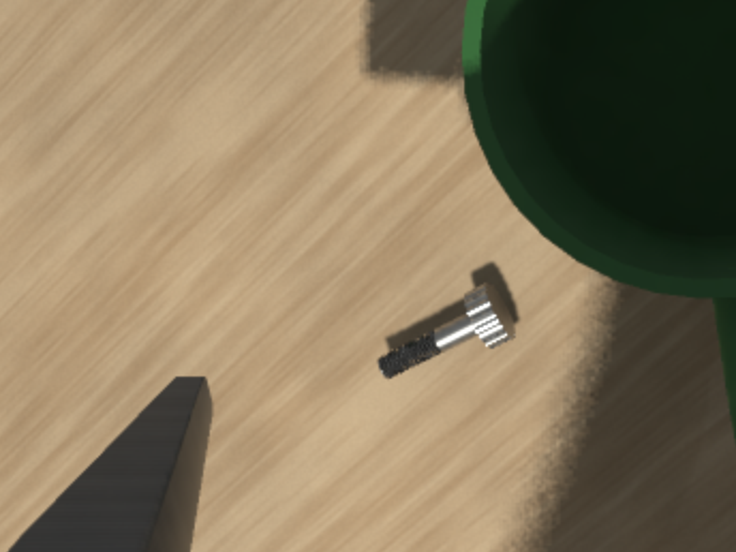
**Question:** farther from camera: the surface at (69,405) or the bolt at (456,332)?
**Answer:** The surface at (69,405)

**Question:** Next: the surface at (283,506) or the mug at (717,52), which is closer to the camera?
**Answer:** The mug at (717,52)

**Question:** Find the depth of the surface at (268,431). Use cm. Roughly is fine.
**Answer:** 28 centimeters

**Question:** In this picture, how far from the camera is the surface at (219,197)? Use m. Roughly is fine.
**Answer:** 0.27 meters

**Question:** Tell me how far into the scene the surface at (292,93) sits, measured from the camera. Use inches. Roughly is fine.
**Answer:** 10 inches

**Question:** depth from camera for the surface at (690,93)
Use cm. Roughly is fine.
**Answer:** 23 centimeters

